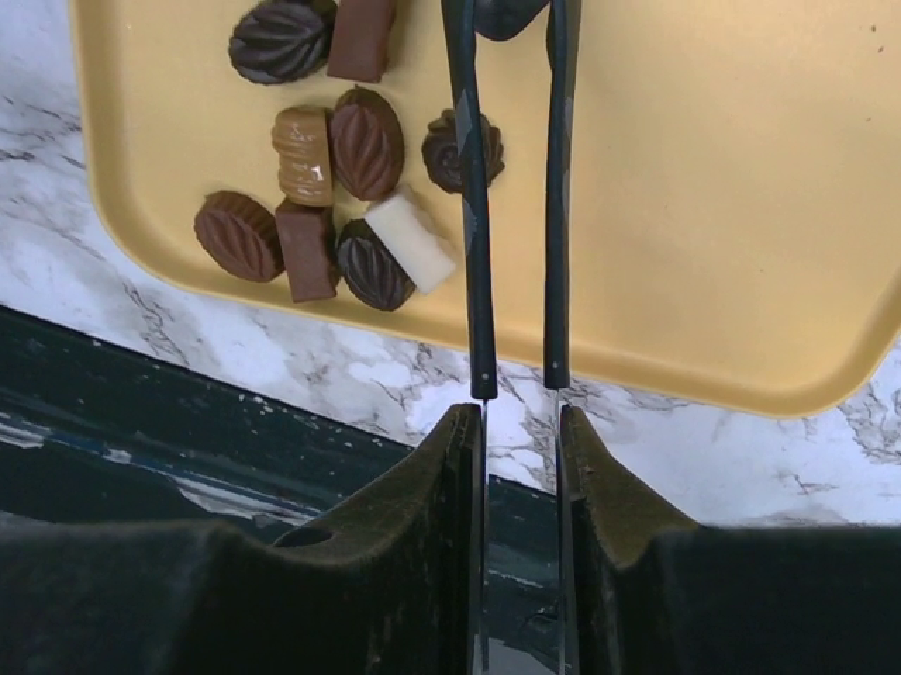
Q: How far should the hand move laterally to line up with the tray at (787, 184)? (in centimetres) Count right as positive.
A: 9.5
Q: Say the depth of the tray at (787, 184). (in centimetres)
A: 22.4
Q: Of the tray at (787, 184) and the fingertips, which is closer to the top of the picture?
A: the tray at (787, 184)
